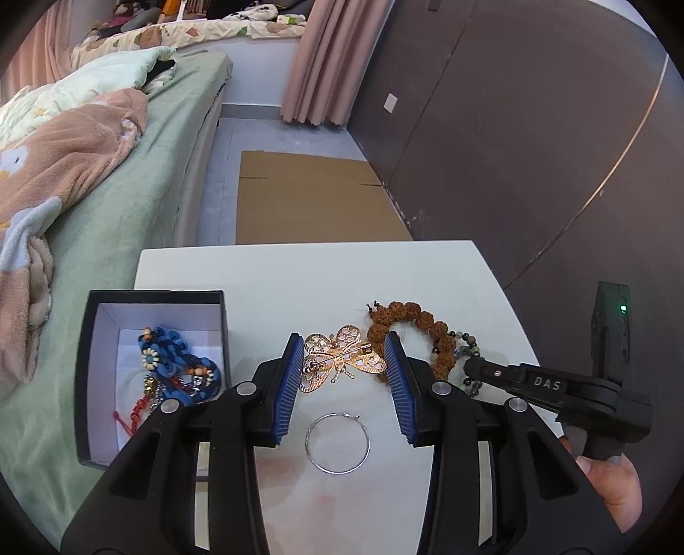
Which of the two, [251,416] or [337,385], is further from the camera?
[337,385]

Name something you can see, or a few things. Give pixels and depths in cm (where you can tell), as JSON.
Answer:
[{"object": "gold butterfly brooch", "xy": [342, 357], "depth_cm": 21.8}, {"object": "black box", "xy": [88, 376]}, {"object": "white table", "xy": [274, 278], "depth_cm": 24.4}, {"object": "silver hoop", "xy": [338, 444]}]

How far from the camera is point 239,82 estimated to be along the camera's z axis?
3.817ft

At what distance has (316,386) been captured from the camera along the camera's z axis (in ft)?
0.642

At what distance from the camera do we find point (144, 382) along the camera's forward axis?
14.5cm

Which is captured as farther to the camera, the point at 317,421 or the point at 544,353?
the point at 544,353

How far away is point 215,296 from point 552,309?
2.411 ft

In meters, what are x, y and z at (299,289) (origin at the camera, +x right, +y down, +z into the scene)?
(-0.041, 0.014, 0.246)

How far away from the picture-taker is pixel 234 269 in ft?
0.774

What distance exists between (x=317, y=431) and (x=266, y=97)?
171.9cm

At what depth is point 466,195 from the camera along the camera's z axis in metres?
0.789

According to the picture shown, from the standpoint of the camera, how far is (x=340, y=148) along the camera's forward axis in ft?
4.603

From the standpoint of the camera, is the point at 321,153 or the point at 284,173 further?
the point at 321,153

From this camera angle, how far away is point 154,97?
1.413ft

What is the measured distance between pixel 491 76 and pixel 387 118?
654 mm

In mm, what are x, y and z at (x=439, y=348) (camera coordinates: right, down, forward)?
(95, 73, 237)

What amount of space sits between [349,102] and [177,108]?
124.2cm

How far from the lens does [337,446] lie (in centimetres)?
17.0
